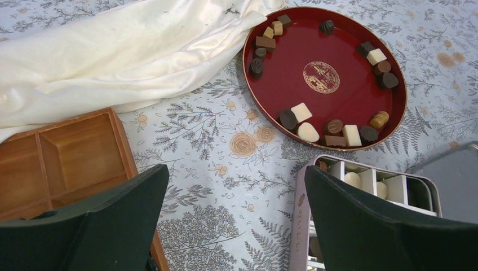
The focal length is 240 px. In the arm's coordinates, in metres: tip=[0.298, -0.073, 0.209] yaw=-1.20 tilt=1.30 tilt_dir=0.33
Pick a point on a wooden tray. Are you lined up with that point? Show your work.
Wooden tray: at (67, 160)
Going straight down, the gripper lands at: (217, 212)
Gap right in the image ≈ -0.204 m
Gap up in the image ≈ 0.060 m
Image right, in the arm's axes = (cos(yaw), sin(yaw)) = (cos(-1.20), sin(-1.20)) = (0.362, -0.932)
Image up, in the arm's axes = (-sin(yaw), cos(yaw)) = (0.932, 0.362)
Move = gap right · image right + gap up · image up = -0.204 · (0.362, -0.932) + 0.060 · (0.932, 0.362) = (-0.018, 0.212) m
Target = tip + move = (0.298, -0.073) + (-0.018, 0.212) = (0.280, 0.139) m
Distance to move = √((-0.018)² + 0.212²) = 0.213 m
Lined up (within 0.02 m)? 0.213 ≥ 0.02, so no
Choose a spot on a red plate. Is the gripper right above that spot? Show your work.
Red plate: at (352, 103)
Going straight down, the gripper lands at: (217, 212)
Gap right in the image ≈ 0.229 m
Gap up in the image ≈ 0.190 m
Image right, in the arm's axes = (cos(yaw), sin(yaw)) = (cos(-1.20), sin(-1.20)) = (0.362, -0.932)
Image up, in the arm's axes = (-sin(yaw), cos(yaw)) = (0.932, 0.362)
Move = gap right · image right + gap up · image up = 0.229 · (0.362, -0.932) + 0.190 · (0.932, 0.362) = (0.260, -0.145) m
Target = tip + move = (0.298, -0.073) + (0.260, -0.145) = (0.558, -0.218) m
Distance to move = √(0.260² + (-0.145)²) = 0.298 m
Lined up (within 0.02 m)? 0.298 ≥ 0.02, so no
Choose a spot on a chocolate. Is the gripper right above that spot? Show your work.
Chocolate: at (256, 68)
Going straight down, the gripper lands at: (217, 212)
Gap right in the image ≈ 0.053 m
Gap up in the image ≈ 0.232 m
Image right, in the arm's axes = (cos(yaw), sin(yaw)) = (cos(-1.20), sin(-1.20)) = (0.362, -0.932)
Image up, in the arm's axes = (-sin(yaw), cos(yaw)) = (0.932, 0.362)
Move = gap right · image right + gap up · image up = 0.053 · (0.362, -0.932) + 0.232 · (0.932, 0.362) = (0.235, 0.035) m
Target = tip + move = (0.298, -0.073) + (0.235, 0.035) = (0.533, -0.038) m
Distance to move = √(0.235² + 0.035²) = 0.238 m
Lined up (within 0.02 m)? 0.238 ≥ 0.02, so no
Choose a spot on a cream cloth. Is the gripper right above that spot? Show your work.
Cream cloth: at (133, 56)
Going straight down, the gripper lands at: (217, 212)
Gap right in the image ≈ -0.140 m
Gap up in the image ≈ 0.220 m
Image right, in the arm's axes = (cos(yaw), sin(yaw)) = (cos(-1.20), sin(-1.20)) = (0.362, -0.932)
Image up, in the arm's axes = (-sin(yaw), cos(yaw)) = (0.932, 0.362)
Move = gap right · image right + gap up · image up = -0.140 · (0.362, -0.932) + 0.220 · (0.932, 0.362) = (0.154, 0.210) m
Target = tip + move = (0.298, -0.073) + (0.154, 0.210) = (0.452, 0.137) m
Distance to move = √(0.154² + 0.210²) = 0.260 m
Lined up (within 0.02 m)? 0.260 ≥ 0.02, so no
